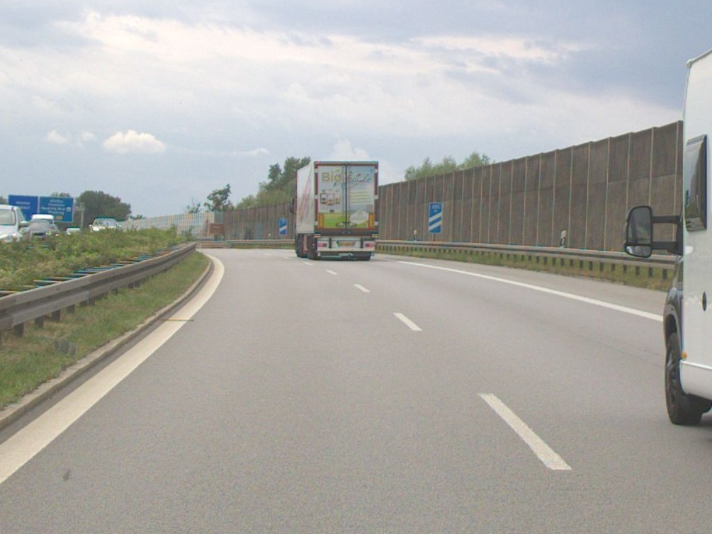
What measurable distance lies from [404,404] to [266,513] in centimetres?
697

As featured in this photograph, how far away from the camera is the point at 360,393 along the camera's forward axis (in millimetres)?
20568

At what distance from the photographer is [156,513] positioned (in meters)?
12.3

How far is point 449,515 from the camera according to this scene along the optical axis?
40.2 feet

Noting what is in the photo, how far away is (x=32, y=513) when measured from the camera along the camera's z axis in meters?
12.2

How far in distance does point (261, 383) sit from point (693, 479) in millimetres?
8271

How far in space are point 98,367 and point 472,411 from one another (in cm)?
541

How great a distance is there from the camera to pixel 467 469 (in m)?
14.5

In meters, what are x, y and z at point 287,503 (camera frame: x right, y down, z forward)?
(-0.36, 1.23, 12.71)

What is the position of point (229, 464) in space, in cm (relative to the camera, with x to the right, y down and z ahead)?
(-76, 119, 1469)

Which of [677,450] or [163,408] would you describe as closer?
[677,450]

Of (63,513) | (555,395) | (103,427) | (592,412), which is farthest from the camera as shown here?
(555,395)

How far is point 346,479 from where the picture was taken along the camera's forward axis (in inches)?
546

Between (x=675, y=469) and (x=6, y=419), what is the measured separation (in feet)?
16.1

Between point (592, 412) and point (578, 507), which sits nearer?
point (578, 507)

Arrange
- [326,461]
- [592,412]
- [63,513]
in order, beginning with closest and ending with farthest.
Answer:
[63,513] < [326,461] < [592,412]

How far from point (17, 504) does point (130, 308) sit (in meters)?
21.0

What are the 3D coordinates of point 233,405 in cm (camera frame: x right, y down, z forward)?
(-96, 108, 1905)

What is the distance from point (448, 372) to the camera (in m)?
23.3

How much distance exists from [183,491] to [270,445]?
2.61 m

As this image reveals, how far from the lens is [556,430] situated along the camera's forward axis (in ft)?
56.0

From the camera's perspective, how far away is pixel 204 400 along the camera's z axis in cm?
1956

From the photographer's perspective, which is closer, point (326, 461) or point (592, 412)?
point (326, 461)
